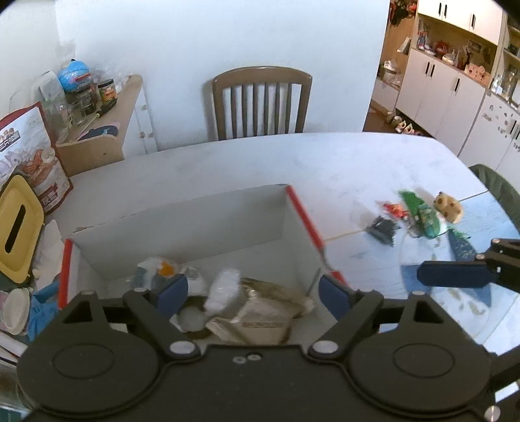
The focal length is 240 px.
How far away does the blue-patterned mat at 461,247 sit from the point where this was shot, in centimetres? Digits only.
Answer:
35
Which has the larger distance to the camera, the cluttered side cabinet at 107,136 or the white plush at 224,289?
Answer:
cluttered side cabinet
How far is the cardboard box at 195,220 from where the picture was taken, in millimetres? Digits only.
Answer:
279
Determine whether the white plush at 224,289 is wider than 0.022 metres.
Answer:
Yep
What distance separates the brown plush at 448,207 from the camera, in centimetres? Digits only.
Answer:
37
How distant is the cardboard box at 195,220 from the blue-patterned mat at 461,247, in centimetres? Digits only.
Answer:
49
